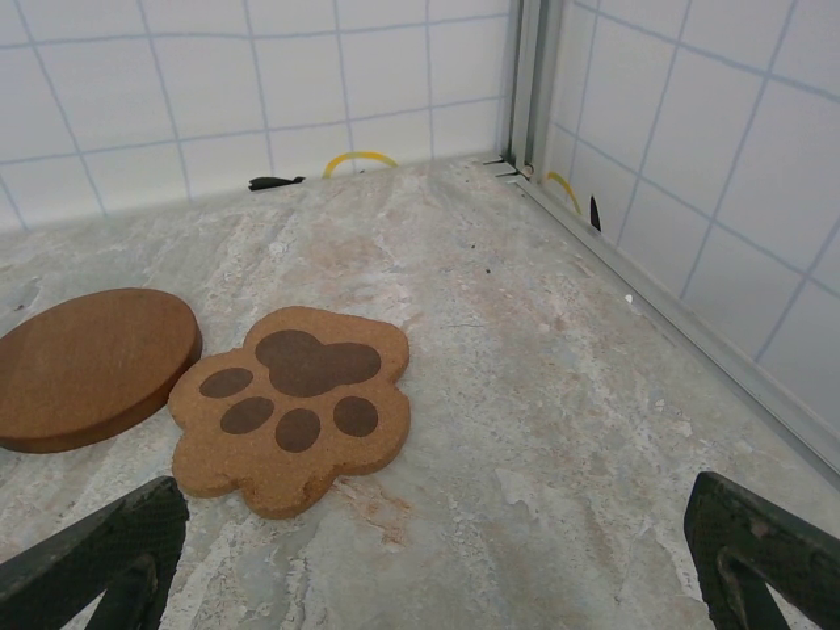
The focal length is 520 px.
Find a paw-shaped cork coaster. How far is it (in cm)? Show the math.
Location: (295, 404)
Opposite edges: (172, 414), (410, 409)
Apparent span = √((410 - 172)² + (414 - 409)²) = 238 px
Real span ≈ 11.1 cm
Depth = focal length · real span / apparent span = 520 · 11.1 / 238 = 24.3 cm
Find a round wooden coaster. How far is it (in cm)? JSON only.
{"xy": [92, 365], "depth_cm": 25.7}
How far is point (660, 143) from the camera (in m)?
0.359
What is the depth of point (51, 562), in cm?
6.4
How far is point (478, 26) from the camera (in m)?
0.451
